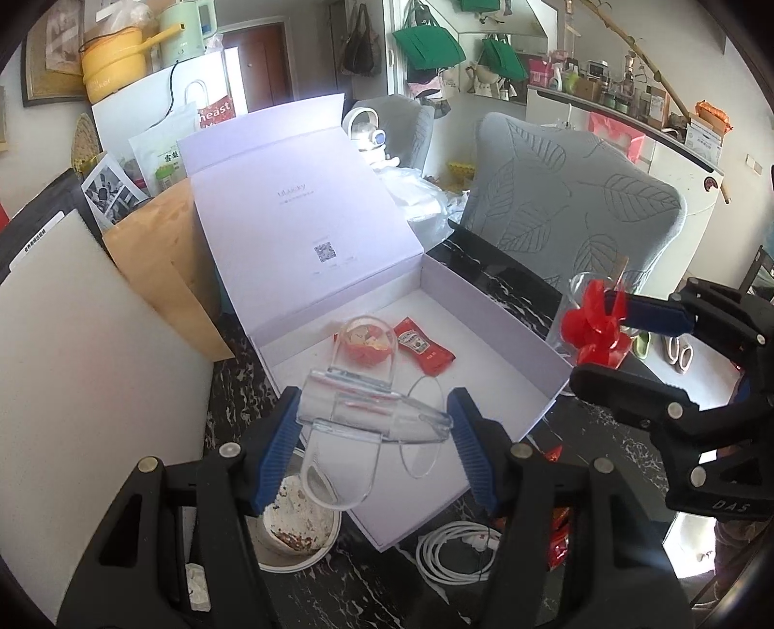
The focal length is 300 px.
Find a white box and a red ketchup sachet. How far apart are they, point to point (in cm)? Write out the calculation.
White box: at (508, 334), depth ~ 28.3 cm
Red ketchup sachet: at (424, 346), depth ~ 31.0 cm
Difference across the image ~ 8.6 cm
Depth difference = 31.0 - 28.3 = 2.7 cm
Distance = sqrt(difference across the image**2 + depth difference**2) = sqrt(8.6**2 + 2.7**2) = 9.0 cm
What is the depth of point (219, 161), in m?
0.30
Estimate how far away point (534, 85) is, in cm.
114.4
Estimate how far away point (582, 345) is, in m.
0.11
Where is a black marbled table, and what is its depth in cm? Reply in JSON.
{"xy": [508, 286], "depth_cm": 39.0}
